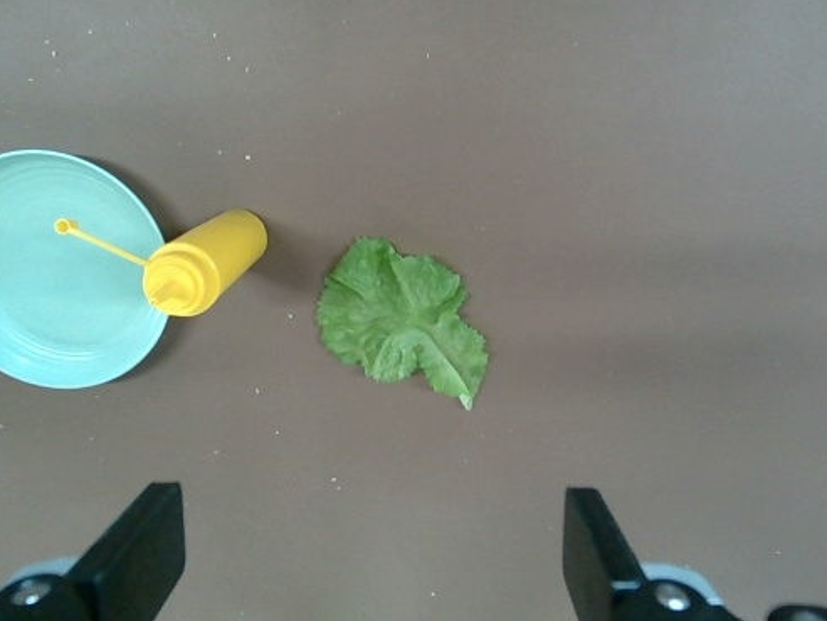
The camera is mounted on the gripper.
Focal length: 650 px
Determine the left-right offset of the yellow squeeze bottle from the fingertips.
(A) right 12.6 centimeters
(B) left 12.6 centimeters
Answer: (B)
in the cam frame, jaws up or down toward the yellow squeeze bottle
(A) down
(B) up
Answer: (B)
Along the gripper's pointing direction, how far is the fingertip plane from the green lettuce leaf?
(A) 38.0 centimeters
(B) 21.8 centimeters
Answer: (A)
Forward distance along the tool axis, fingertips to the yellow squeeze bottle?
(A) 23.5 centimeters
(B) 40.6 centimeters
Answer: (A)
